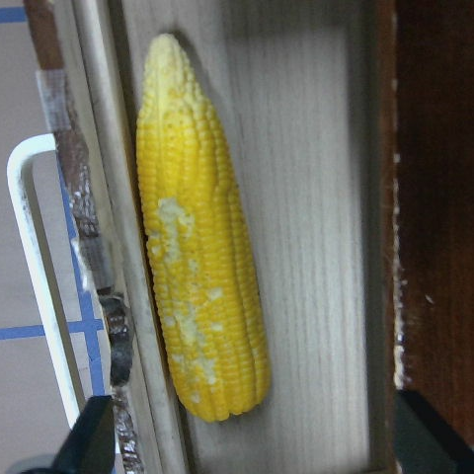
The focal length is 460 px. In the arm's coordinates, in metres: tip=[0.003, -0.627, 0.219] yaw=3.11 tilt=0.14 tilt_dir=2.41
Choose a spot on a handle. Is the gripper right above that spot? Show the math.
Handle: at (21, 187)
Spot straight below the gripper: (229, 339)
Gap right in the image ≈ -0.091 m
Gap up in the image ≈ 0.071 m
Image right, in the arm's axes = (cos(yaw), sin(yaw)) = (cos(3.11), sin(3.11)) = (-1.000, 0.032)
Image up, in the arm's axes = (-sin(yaw), cos(yaw)) = (-0.032, -1.000)
Move = gap right × image right + gap up × image up = -0.091 × (-1.000, 0.032) + 0.071 × (-0.032, -1.000) = (0.089, -0.074) m
New position = tip + move = (0.003, -0.627) + (0.089, -0.074) = (0.092, -0.701) m
Distance to move = √(0.089² + (-0.074)²) = 0.116 m
Lined up (within 0.02 m)? 0.116 ≥ 0.02, so no
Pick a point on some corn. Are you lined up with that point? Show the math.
Corn: at (198, 246)
Spot straight below the gripper: (229, 339)
Gap right in the image ≈ -0.013 m
Gap up in the image ≈ 0.045 m
Image right, in the arm's axes = (cos(yaw), sin(yaw)) = (cos(3.11), sin(3.11)) = (-1.000, 0.032)
Image up, in the arm's axes = (-sin(yaw), cos(yaw)) = (-0.032, -1.000)
Move = gap right × image right + gap up × image up = -0.013 × (-1.000, 0.032) + 0.045 × (-0.032, -1.000) = (0.012, -0.045) m
New position = tip + move = (0.003, -0.627) + (0.012, -0.045) = (0.015, -0.672) m
Distance to move = √(0.012² + (-0.045)²) = 0.047 m
Lined up (within 0.02 m)? 0.047 ≥ 0.02, so no
